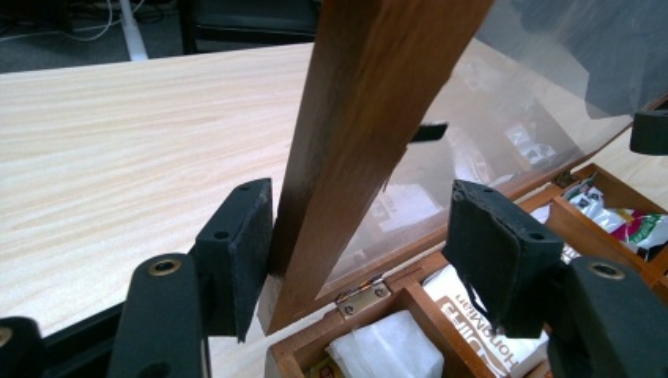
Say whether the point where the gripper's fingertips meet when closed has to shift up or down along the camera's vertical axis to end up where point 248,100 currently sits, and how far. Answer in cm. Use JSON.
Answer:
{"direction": "up", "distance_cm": 9.0}

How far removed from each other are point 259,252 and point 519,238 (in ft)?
0.190

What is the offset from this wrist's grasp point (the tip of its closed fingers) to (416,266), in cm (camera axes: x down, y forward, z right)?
(2.8, 4.4, 2.8)

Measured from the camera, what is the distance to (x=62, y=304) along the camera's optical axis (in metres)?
0.166

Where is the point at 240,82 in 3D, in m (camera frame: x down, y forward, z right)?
(-0.105, 0.335, -0.092)

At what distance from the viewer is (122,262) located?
18.6 centimetres

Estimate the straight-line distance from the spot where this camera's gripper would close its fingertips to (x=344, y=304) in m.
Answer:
0.048

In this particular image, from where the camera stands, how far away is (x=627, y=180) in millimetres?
338

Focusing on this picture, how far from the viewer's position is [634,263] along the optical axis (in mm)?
183

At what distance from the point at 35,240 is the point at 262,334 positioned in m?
0.136

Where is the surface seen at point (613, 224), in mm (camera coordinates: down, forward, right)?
(22, 210, 174)

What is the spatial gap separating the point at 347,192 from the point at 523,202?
175mm

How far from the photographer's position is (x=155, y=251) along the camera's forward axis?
194mm

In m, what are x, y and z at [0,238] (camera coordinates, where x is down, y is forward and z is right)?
(0.027, 0.184, -0.180)

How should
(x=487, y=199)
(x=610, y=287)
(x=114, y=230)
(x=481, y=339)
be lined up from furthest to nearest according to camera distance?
1. (x=114, y=230)
2. (x=481, y=339)
3. (x=487, y=199)
4. (x=610, y=287)

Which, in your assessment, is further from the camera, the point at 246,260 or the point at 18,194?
the point at 18,194

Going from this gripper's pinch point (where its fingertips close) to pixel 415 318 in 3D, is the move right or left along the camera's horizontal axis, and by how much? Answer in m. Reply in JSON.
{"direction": "right", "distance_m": 0.025}

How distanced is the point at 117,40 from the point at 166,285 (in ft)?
6.053

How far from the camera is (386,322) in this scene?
0.145 metres

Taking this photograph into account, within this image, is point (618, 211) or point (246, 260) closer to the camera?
point (246, 260)

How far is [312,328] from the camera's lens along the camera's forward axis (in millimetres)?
130

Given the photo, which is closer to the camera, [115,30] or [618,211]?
[618,211]

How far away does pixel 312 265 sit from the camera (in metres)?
0.084

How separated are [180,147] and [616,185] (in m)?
0.314

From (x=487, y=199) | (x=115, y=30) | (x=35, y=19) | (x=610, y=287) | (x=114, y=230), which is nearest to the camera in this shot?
(x=610, y=287)

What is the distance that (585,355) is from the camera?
0.060 metres

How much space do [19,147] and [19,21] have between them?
69.56 inches
